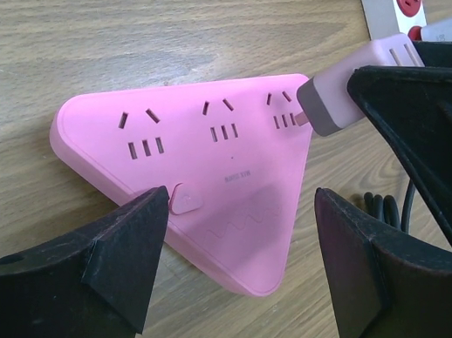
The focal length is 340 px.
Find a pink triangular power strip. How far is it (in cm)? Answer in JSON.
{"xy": [223, 143], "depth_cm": 17.5}
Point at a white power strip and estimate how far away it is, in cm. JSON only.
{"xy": [386, 21], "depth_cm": 28.5}
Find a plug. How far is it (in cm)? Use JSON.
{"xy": [331, 111], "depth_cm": 14.4}
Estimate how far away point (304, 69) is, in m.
0.257
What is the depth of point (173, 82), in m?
0.197
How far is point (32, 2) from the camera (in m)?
0.157
